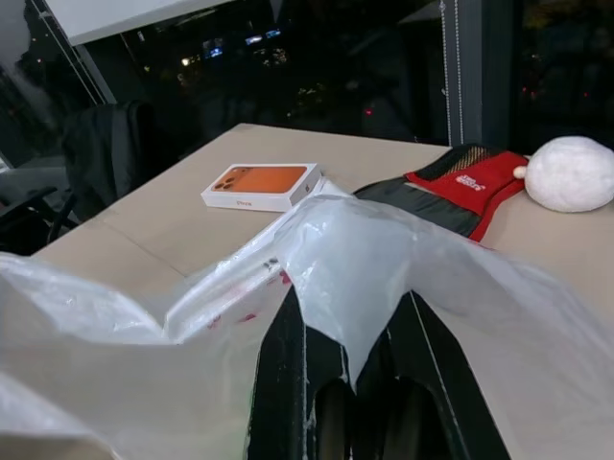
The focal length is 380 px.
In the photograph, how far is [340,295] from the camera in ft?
0.227

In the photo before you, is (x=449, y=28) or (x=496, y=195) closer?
(x=496, y=195)

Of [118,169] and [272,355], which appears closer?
[272,355]

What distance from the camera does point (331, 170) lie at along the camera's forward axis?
0.594 m

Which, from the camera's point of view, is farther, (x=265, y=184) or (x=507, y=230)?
(x=265, y=184)

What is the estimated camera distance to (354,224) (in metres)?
0.079

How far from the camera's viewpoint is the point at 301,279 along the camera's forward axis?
7.2 centimetres

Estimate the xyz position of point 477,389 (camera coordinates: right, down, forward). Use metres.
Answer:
(0.029, 0.026, 0.061)

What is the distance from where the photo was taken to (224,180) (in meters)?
0.623

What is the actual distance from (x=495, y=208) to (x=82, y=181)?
1127 millimetres

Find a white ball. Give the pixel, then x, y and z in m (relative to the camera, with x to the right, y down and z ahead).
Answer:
[570,173], at (0.256, -0.053, 0.356)

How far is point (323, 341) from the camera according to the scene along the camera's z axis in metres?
0.064

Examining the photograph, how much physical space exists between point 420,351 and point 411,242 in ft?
0.081

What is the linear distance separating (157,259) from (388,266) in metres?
0.521

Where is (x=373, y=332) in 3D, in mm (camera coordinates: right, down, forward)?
(13, 18, 67)

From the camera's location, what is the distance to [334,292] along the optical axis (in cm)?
7.0

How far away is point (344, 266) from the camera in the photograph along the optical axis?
0.073 meters

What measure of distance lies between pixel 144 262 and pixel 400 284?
1.756 feet
